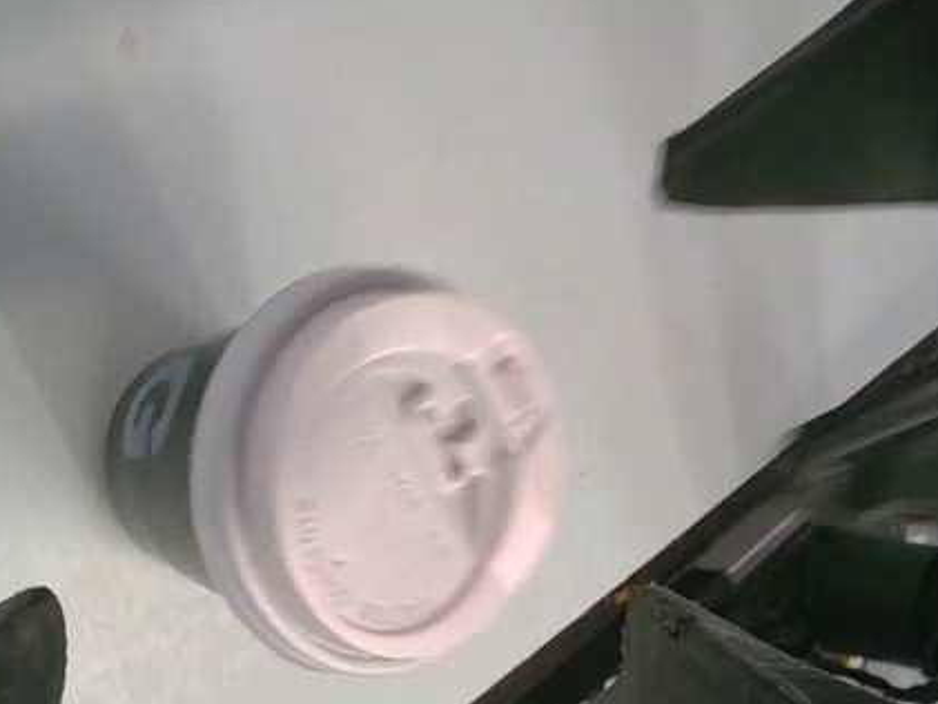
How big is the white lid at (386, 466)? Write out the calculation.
Physical size ≈ 8.0 cm
Edges: (386, 290), (386, 671)
Size in pixels = 671 - 290 = 381 px
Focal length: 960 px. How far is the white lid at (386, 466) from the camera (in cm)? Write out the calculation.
Depth = focal length * physical size / size in pixels = 960 * 8.0 / 381 = 20.2 cm
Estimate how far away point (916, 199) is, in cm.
19.7
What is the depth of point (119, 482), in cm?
25.8
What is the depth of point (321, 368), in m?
0.189
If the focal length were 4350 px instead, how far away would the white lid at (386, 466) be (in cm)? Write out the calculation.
Depth = focal length * physical size / size in pixels = 4350 * 8.0 / 381 = 91.3 cm
